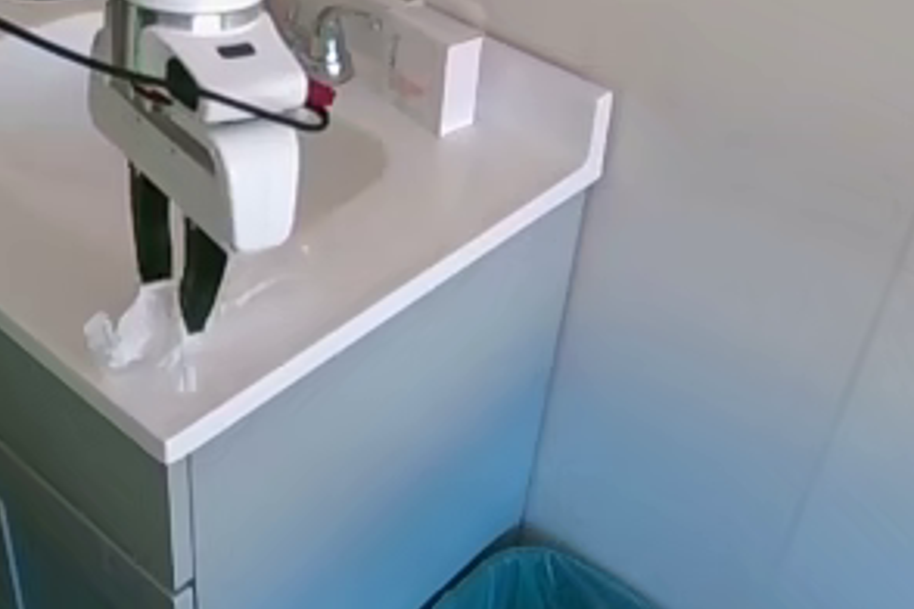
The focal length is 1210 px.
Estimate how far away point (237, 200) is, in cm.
65.1
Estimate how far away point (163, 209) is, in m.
0.783
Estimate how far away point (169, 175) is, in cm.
71.8
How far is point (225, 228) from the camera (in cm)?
67.0
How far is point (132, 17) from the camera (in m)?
0.662
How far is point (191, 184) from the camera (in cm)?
69.6
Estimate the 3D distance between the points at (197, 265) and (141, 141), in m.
0.084
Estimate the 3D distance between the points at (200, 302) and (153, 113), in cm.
12.1
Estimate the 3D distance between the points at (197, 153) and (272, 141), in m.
0.054
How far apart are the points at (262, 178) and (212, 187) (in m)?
0.035
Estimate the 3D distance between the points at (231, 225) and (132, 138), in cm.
12.7
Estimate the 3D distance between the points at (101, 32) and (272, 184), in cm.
18.1
